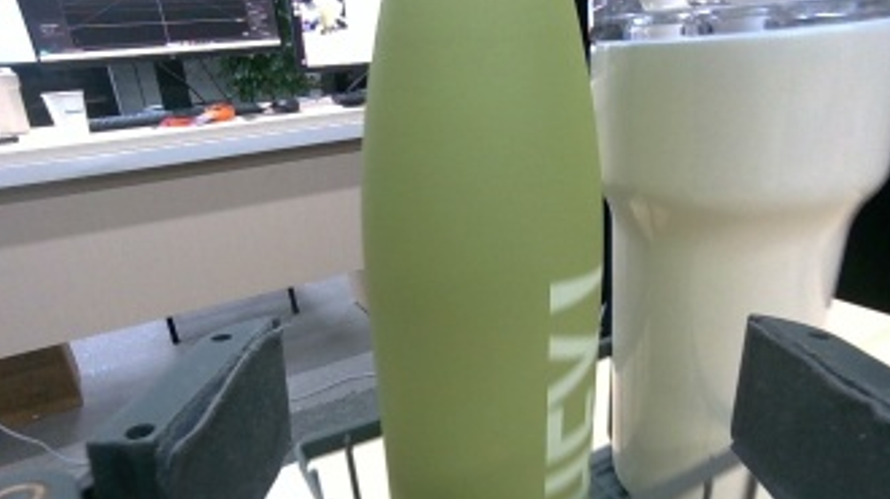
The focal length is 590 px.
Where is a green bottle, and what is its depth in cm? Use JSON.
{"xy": [481, 292], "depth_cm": 14.2}
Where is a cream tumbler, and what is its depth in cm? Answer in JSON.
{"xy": [740, 211], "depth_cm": 18.0}
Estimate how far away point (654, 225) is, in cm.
19.9
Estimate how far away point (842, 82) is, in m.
0.163
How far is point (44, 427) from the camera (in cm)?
156.2
